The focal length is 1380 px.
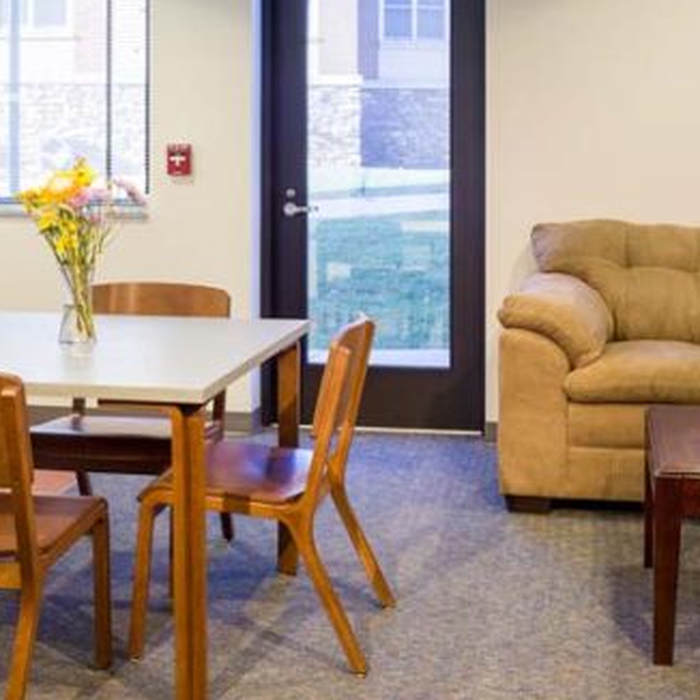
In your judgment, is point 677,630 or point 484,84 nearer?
point 677,630

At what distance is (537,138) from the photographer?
533 cm

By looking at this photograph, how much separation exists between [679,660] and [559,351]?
1374mm

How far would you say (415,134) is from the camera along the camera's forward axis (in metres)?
5.63

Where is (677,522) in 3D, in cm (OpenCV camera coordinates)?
(73, 38, 308)

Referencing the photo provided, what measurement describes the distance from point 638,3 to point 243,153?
1.65 meters

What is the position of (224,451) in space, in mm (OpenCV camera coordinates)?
(-316, 255, 3487)

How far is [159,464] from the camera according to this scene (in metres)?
3.42

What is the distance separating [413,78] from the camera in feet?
18.4

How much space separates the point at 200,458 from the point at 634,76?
10.2 ft

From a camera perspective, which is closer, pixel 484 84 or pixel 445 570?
pixel 445 570

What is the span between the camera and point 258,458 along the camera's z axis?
11.1ft

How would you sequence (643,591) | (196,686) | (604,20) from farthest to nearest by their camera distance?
(604,20)
(643,591)
(196,686)

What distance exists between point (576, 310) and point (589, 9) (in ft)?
4.84

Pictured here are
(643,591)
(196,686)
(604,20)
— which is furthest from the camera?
(604,20)

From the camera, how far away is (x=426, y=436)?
5617mm

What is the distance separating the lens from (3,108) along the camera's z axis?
583 centimetres

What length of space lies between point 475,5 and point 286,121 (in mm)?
909

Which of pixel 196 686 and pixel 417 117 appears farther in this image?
pixel 417 117

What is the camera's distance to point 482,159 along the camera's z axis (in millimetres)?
5560

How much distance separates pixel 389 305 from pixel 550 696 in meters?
2.92

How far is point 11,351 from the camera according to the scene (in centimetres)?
315

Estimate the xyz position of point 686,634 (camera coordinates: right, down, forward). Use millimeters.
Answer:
(797, 673, 3305)
